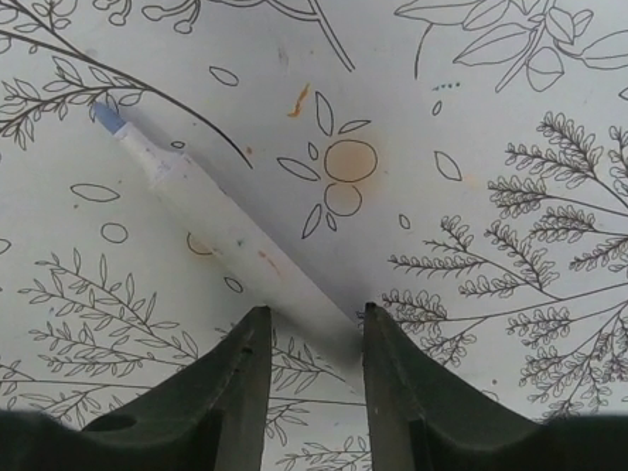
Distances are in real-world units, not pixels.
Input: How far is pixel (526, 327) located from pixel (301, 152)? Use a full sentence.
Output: Measured point to point, pixel (526, 327) and pixel (301, 152) are 0.083 metres apart.
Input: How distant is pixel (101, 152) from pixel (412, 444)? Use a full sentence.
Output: The real-world distance between pixel (412, 444) and pixel (101, 152) is approximately 0.100 metres.
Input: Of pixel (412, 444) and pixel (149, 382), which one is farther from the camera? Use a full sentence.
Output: Between pixel (149, 382) and pixel (412, 444), the greater distance from the camera belongs to pixel (149, 382).
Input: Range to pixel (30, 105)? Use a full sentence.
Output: In this image, the depth of pixel (30, 105) is roughly 0.126 metres.
